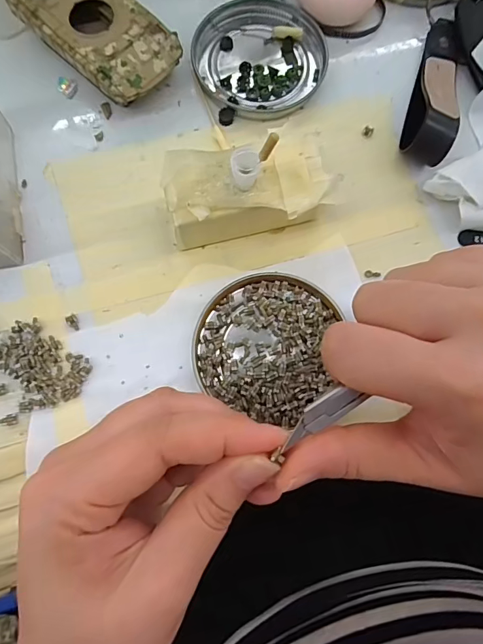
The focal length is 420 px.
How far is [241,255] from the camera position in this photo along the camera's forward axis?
233 mm

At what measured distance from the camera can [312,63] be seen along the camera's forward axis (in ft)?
0.850

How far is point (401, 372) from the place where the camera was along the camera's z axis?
13.3cm

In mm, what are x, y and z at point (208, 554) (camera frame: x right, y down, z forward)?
(-11, 77, 142)

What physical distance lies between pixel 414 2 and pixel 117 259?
24.5 centimetres

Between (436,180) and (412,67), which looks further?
(412,67)

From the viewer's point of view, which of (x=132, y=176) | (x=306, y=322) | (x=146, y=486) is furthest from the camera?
(x=132, y=176)

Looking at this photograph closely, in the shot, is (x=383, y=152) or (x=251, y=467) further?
(x=383, y=152)

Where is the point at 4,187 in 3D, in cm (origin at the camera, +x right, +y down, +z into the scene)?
(-13.1, -7.4, 23.4)

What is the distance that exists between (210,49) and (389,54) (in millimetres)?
111

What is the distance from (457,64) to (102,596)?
321mm

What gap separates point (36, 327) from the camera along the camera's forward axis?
0.220 m

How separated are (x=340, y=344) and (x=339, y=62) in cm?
20.7

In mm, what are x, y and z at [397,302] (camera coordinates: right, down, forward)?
(54, -7, 148)

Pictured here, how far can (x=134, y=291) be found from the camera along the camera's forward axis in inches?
8.93

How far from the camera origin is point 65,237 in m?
0.233

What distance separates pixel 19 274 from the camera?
0.746ft

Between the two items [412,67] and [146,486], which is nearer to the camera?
[146,486]

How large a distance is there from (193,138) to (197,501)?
0.198 metres

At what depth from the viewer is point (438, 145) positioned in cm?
22.7

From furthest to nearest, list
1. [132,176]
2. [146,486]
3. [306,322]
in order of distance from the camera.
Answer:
[132,176], [306,322], [146,486]

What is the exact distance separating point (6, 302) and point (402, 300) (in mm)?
196

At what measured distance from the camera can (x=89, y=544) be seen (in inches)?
5.24
